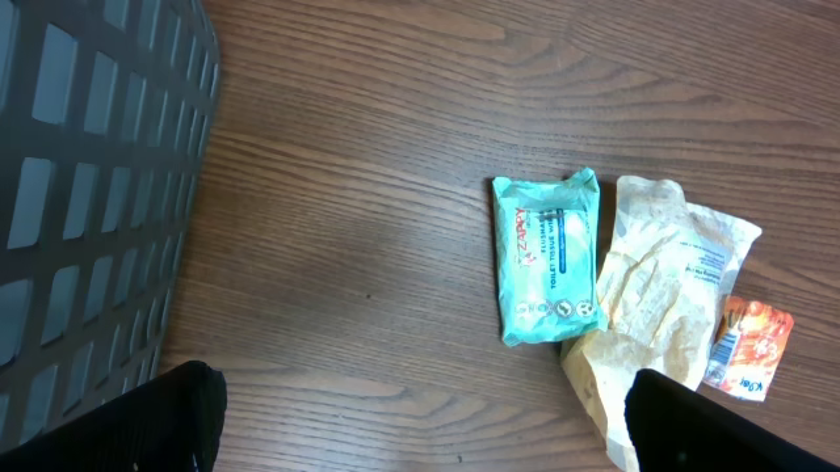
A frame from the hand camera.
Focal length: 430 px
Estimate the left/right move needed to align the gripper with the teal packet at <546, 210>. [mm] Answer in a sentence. Seen from the wrist camera, the teal packet is offset from the fingertips by 89 mm right.
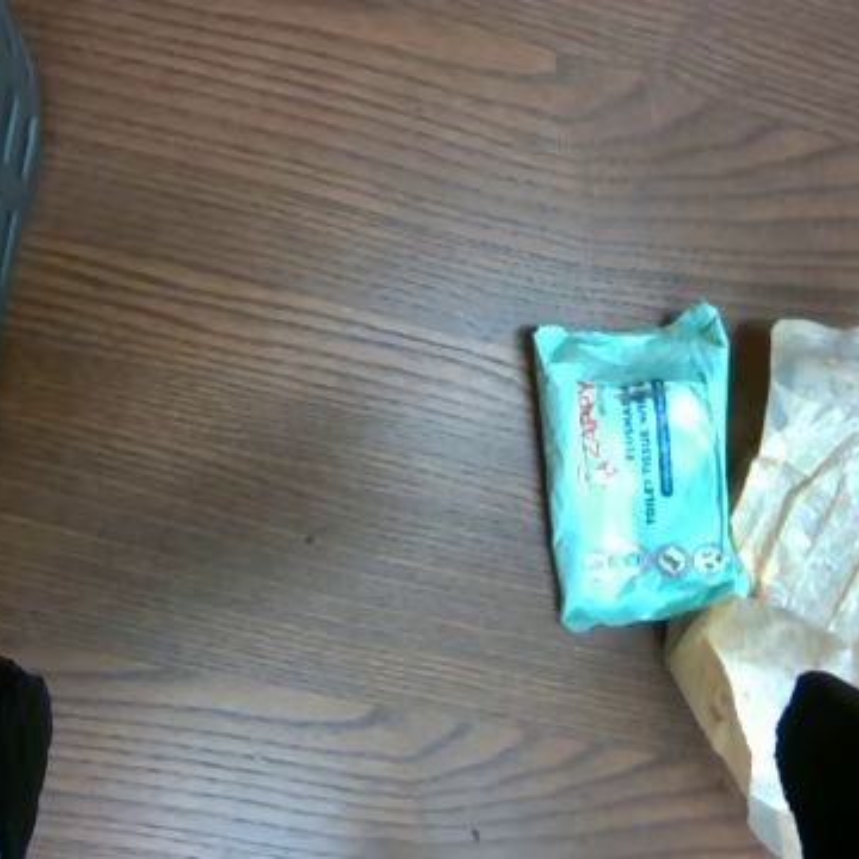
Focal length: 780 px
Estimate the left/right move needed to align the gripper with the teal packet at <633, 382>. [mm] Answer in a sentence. Seen from the wrist camera, the teal packet is offset from the fingertips by 89 mm right.
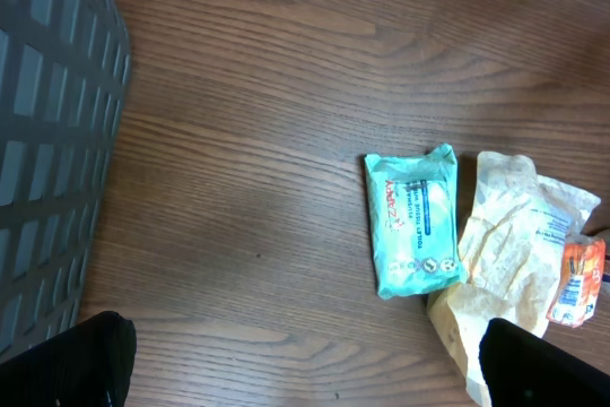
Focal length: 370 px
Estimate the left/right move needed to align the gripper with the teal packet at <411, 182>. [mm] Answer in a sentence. Seen from the wrist camera, the teal packet at <411, 182> is offset from the fingertips by 89 mm right.
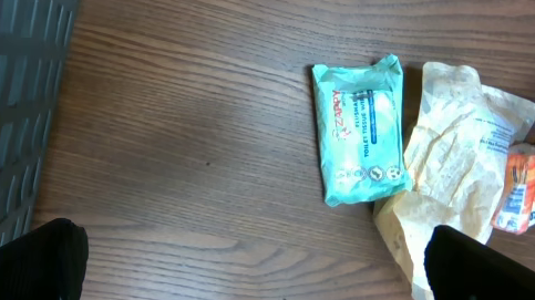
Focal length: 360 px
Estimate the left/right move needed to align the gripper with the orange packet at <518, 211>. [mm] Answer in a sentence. Seen from the wrist camera, the orange packet at <518, 211> is offset from the fingertips by 231 mm right.
